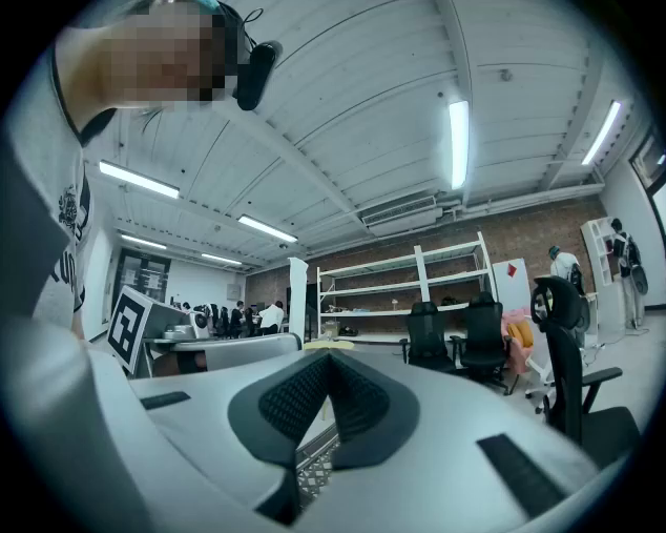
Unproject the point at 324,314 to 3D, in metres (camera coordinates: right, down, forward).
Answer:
(-0.153, 0.835, 2.672)

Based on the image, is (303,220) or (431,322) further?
(303,220)

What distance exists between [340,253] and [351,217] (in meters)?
1.10

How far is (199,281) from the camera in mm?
3830

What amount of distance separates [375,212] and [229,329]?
14.257 ft

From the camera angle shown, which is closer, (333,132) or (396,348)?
(333,132)

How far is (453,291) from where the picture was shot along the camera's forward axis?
6.755 ft

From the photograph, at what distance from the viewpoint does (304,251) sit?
12.606ft

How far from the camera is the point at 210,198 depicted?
1882mm

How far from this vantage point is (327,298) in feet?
10.60

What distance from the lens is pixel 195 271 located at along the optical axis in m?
3.78

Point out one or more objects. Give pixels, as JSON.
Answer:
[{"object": "wrapped straw", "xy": [297, 296]}]

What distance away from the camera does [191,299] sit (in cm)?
358.9

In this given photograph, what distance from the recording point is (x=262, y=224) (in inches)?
83.35

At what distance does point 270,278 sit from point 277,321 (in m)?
1.72

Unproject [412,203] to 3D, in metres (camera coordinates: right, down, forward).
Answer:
(1.149, -0.909, 2.063)

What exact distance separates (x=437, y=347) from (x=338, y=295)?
79.42 inches

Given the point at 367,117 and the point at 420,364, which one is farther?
the point at 420,364
